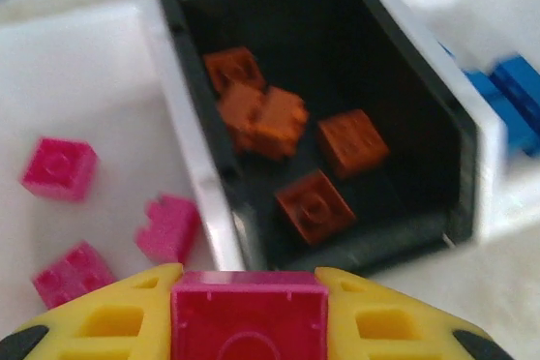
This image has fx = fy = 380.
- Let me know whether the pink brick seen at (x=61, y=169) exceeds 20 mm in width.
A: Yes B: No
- A
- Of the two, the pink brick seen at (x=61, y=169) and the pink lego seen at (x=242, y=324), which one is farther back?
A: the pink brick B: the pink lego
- A
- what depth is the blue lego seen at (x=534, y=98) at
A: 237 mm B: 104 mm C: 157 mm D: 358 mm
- A
